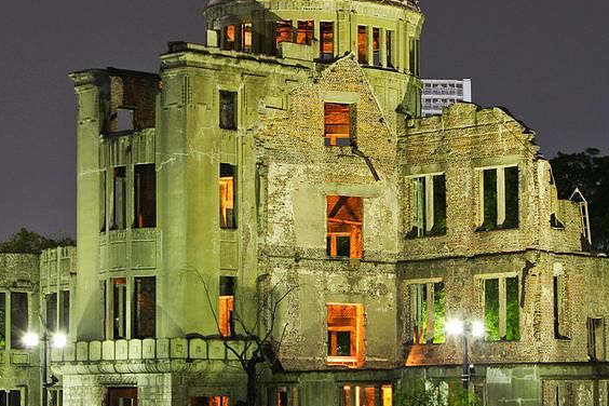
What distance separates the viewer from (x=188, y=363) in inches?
2497

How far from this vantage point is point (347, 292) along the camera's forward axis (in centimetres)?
6869

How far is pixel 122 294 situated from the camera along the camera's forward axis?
6638 cm

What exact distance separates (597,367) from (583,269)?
16.8 ft

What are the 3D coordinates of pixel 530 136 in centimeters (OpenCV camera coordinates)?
(843, -247, 6538)

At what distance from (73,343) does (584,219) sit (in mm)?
20313

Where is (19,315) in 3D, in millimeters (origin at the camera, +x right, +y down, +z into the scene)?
(-12163, 4824, 74837)

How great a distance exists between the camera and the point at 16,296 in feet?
245

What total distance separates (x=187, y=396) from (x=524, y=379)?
12131 mm

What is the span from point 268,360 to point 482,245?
9.20 metres

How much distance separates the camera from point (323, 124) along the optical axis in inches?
2700

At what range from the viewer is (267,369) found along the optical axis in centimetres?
6547

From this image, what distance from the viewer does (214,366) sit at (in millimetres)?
64016

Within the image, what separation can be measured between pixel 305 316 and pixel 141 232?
706 cm

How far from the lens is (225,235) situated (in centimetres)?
6616

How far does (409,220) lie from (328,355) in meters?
6.32

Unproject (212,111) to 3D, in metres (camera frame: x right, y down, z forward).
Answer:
(-3.48, -3.44, 65.99)

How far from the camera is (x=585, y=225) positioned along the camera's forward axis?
68135 mm
